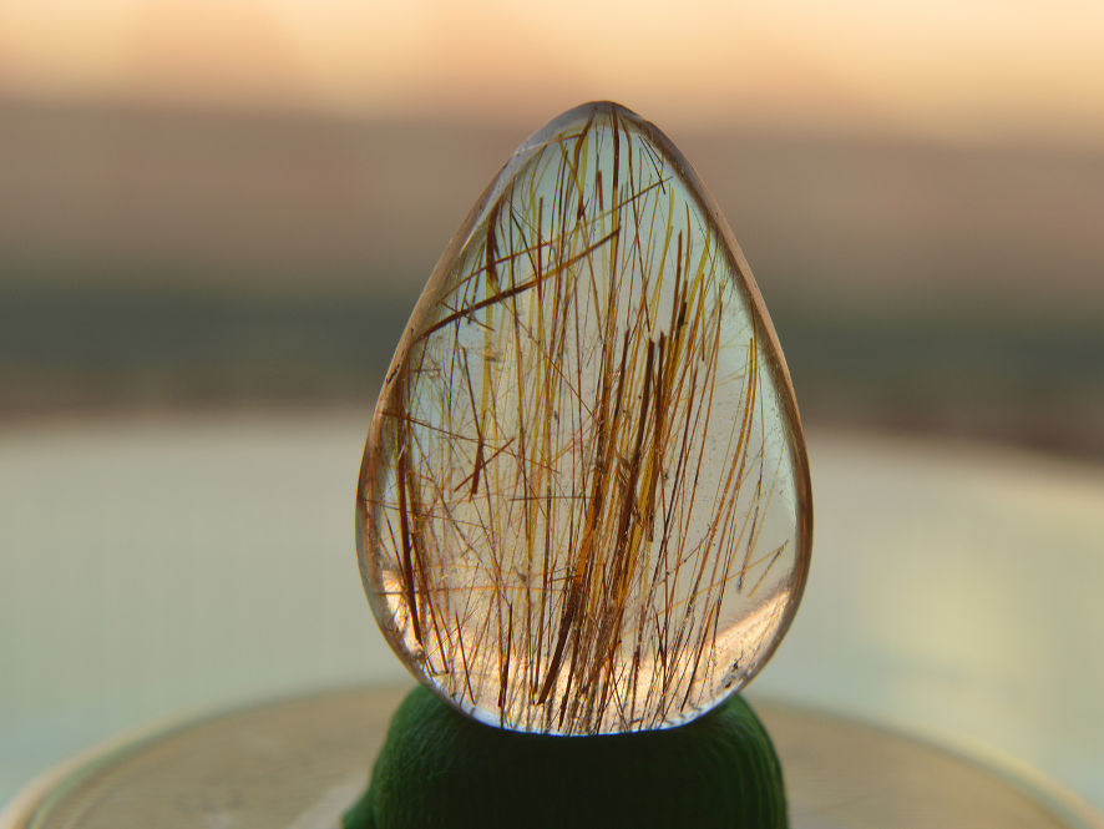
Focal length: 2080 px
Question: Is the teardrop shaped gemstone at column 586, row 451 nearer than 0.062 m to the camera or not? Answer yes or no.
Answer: no

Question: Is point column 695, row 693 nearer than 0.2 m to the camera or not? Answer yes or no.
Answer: yes

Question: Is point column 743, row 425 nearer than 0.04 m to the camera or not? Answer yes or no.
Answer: no

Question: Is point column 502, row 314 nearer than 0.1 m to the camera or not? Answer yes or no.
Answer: yes

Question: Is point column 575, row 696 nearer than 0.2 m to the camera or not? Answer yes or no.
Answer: yes

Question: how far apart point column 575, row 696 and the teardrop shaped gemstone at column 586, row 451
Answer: 1.0 cm

